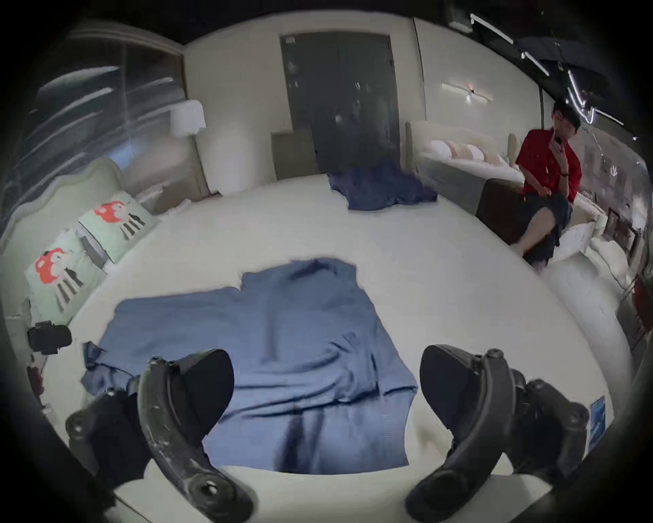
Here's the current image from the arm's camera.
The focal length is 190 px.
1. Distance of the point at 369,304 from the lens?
26.3 centimetres from the camera.
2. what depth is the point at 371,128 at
Roughly 214.3 centimetres.
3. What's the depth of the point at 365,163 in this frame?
It's 244.2 centimetres away.
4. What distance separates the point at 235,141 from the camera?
200.4 centimetres.
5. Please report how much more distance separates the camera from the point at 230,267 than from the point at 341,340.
I'd say 16.1 centimetres.
